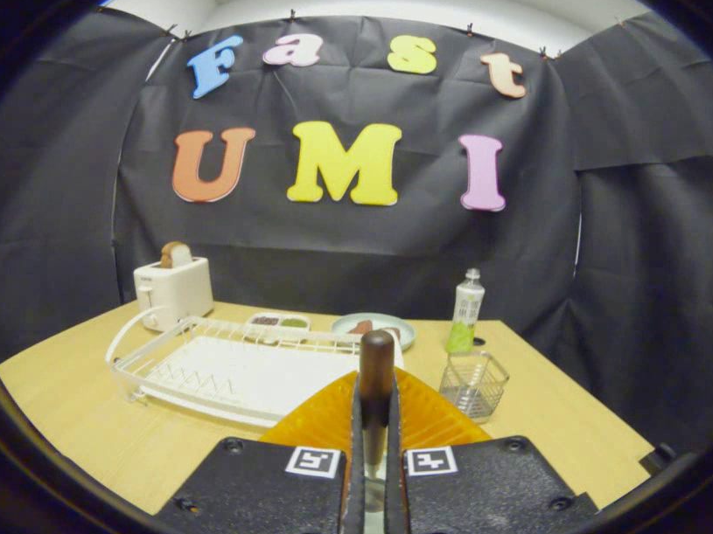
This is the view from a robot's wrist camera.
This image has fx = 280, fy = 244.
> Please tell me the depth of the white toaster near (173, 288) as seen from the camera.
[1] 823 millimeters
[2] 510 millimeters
2
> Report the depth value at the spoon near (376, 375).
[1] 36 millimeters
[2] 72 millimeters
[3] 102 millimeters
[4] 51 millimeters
3
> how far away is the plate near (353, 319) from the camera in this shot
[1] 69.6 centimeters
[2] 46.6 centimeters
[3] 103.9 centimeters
1
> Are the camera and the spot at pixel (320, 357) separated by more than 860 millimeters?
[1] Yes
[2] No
2
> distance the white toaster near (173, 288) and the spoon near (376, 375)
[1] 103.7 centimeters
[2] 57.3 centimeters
2
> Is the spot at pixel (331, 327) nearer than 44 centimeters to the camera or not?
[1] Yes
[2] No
2
